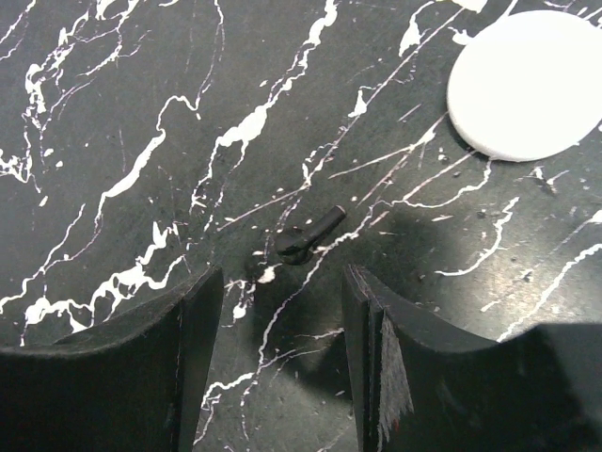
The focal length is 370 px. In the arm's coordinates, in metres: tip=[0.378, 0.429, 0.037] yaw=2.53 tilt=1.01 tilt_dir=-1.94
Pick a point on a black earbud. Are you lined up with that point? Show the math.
Black earbud: pixel (295, 242)
Where the gripper would land if lowered vertically: (294, 270)
Offset right in the image ~ 0.001 m
Offset up in the image ~ 0.012 m
Image right, in the arm's axes = (cos(yaw), sin(yaw)) = (cos(2.53), sin(2.53)) = (-0.819, 0.574)
Image up, in the arm's axes = (-sin(yaw), cos(yaw)) = (-0.574, -0.819)
Move = offset right * image right + offset up * image up = 0.001 * (-0.819, 0.574) + 0.012 * (-0.574, -0.819) = (-0.008, -0.009) m
New position = tip + move = (0.378, 0.429) + (-0.008, -0.009) = (0.370, 0.420) m
Distance to move = sqrt((-0.008)**2 + (-0.009)**2) = 0.012 m
Lined up (within 0.02 m)? 0.012 < 0.02, so yes
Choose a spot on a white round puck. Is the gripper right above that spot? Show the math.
White round puck: pixel (525, 85)
Where the gripper would land if lowered vertically: (294, 270)
Offset right in the image ~ 0.089 m
Offset up in the image ~ 0.061 m
Image right, in the arm's axes = (cos(yaw), sin(yaw)) = (cos(2.53), sin(2.53)) = (-0.819, 0.574)
Image up, in the arm's axes = (-sin(yaw), cos(yaw)) = (-0.574, -0.819)
Move = offset right * image right + offset up * image up = 0.089 * (-0.819, 0.574) + 0.061 * (-0.574, -0.819) = (-0.108, 0.001) m
New position = tip + move = (0.378, 0.429) + (-0.108, 0.001) = (0.270, 0.430) m
Distance to move = sqrt((-0.108)**2 + 0.001**2) = 0.108 m
Lined up (within 0.02 m)? 0.108 >= 0.02, so no
